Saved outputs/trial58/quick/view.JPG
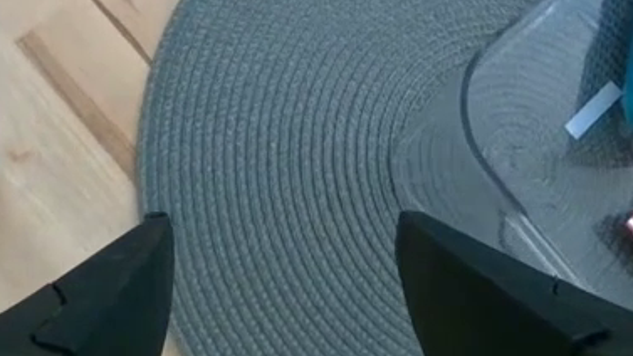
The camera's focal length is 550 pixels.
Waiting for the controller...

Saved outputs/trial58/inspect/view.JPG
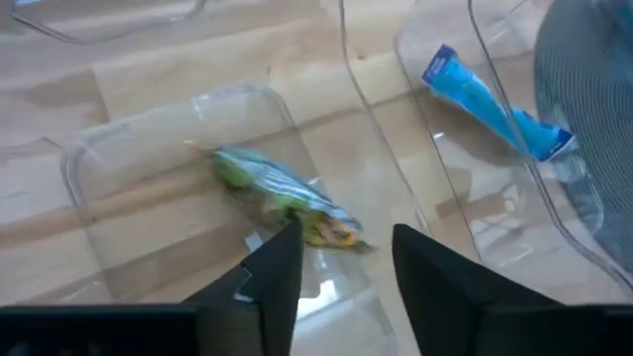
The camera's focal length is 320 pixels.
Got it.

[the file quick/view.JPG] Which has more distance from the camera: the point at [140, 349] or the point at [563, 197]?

the point at [563, 197]

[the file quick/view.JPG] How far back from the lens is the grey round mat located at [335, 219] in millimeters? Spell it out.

two hundred seventy millimetres

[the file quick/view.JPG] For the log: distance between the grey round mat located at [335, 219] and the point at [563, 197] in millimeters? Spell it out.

one hundred eighteen millimetres

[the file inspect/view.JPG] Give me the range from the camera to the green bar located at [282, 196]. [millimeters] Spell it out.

two hundred five millimetres

